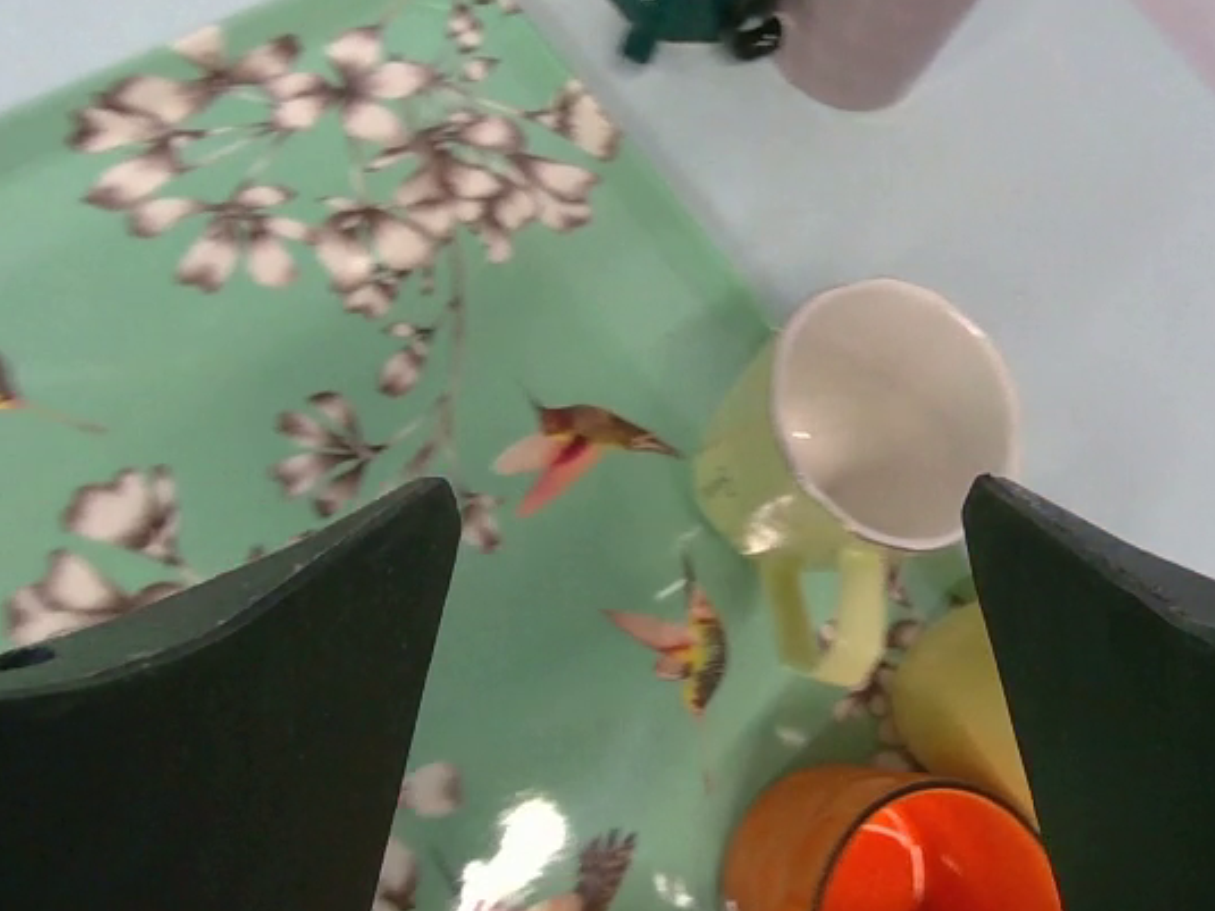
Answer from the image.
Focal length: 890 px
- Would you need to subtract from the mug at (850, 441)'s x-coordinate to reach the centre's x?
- Yes.
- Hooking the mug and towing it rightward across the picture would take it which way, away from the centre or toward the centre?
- Away from the centre.
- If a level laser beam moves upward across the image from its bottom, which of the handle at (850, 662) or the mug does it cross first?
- The handle.
